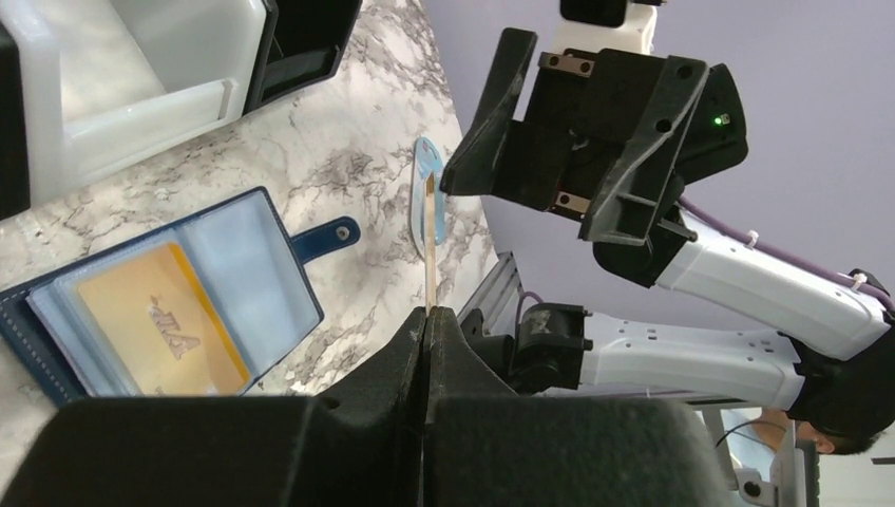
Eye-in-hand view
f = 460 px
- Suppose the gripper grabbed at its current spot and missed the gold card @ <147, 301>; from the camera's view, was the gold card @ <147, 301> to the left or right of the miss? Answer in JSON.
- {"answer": "left"}
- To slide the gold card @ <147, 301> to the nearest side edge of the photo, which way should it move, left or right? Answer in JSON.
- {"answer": "left"}
